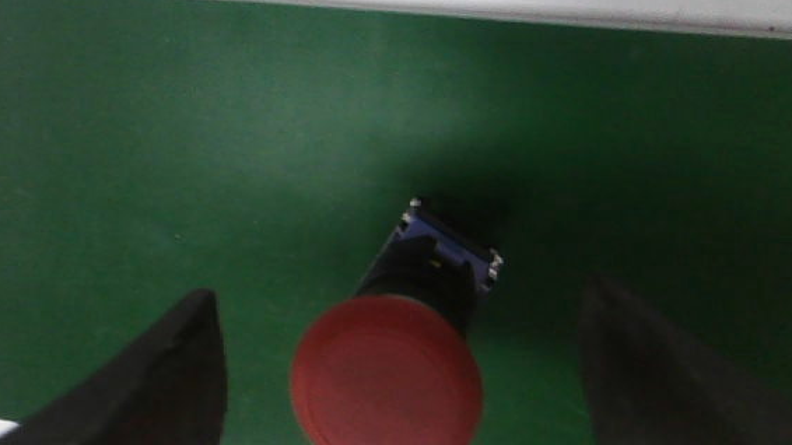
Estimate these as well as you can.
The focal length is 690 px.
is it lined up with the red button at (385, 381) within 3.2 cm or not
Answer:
yes
